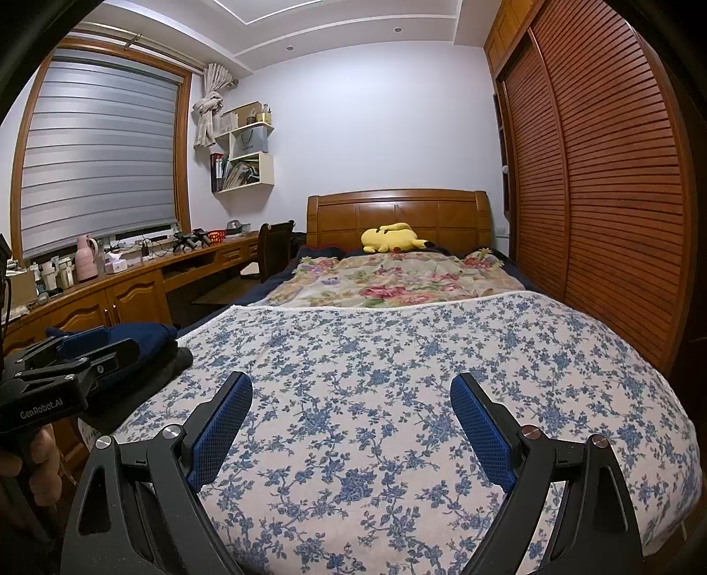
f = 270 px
**Question:** If I drew a straight line from point (x=257, y=365) to the wooden desk seen at (x=132, y=283), how long would it be in cm?
**Answer:** 105.0

**Question:** How far is the wooden desk seen at (x=132, y=283) from where the picture was taken in cm?
**Answer:** 103.8

**Question:** Note to self: check how much farther point (x=185, y=337) is from the camera than point (x=257, y=365). I need it in cm.
**Answer:** 15.3

